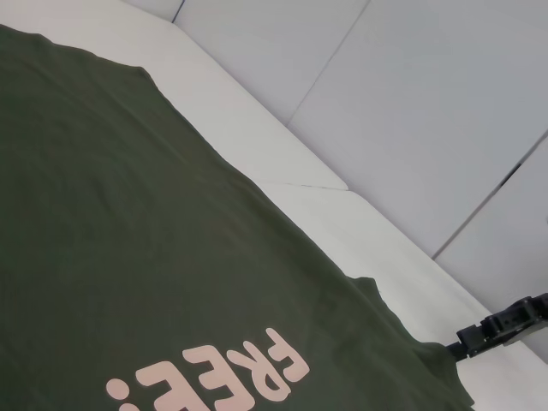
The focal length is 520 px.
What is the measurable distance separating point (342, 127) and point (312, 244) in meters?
0.43

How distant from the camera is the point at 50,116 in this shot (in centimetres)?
49.0

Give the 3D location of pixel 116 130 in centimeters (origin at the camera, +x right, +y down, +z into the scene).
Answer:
(-15.9, -8.2, 54.9)

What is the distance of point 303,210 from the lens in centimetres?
68.9

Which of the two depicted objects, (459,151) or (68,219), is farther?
(459,151)

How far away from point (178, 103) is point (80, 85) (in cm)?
18.0

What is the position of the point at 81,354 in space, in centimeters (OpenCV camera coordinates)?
(-10.3, 8.0, 29.1)

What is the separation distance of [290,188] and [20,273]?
1.505 ft

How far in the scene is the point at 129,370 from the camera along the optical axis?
30.3 centimetres

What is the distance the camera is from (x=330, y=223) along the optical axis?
0.71 m

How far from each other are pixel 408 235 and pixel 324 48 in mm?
371

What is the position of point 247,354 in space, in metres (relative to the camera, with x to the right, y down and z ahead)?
(-0.015, 0.105, 0.377)

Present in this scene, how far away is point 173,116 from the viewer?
2.225ft

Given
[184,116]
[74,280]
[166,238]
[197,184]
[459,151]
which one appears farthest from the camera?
[459,151]

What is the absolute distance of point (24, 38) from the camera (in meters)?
0.59

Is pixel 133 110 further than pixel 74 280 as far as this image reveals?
Yes

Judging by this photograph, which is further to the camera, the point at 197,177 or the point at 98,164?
the point at 197,177

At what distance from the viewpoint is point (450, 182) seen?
83.8 centimetres

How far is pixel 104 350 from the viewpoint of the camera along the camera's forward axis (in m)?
0.30

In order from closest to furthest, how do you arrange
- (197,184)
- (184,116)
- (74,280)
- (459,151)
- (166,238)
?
(74,280), (166,238), (197,184), (184,116), (459,151)

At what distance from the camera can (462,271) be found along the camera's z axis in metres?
0.83

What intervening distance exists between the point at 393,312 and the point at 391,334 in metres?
0.10

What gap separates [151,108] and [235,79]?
448mm
